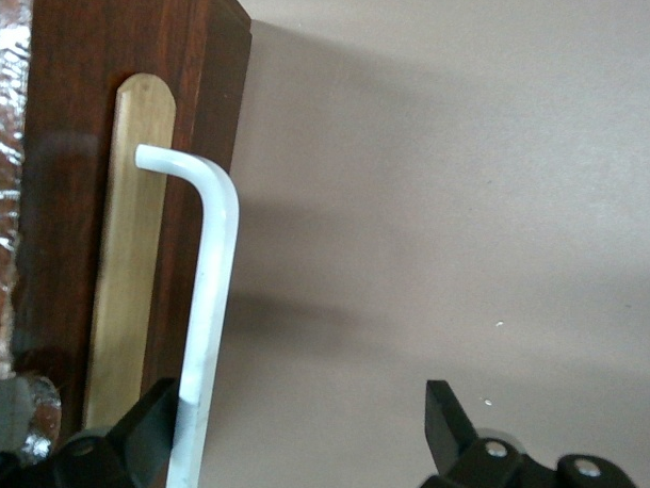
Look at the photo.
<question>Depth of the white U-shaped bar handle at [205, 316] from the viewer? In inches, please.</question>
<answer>Its depth is about 5.1 inches.</answer>
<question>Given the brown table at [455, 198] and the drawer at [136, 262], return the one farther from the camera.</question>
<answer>The brown table is the farther one.</answer>
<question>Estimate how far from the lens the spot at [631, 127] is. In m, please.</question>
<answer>Maybe 0.239 meters.</answer>
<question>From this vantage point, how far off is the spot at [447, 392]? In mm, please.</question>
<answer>Roughly 138 millimeters.</answer>
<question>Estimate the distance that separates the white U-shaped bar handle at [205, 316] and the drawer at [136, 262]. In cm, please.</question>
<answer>Roughly 4.6 centimeters.</answer>
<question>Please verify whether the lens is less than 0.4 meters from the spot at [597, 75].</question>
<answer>yes</answer>
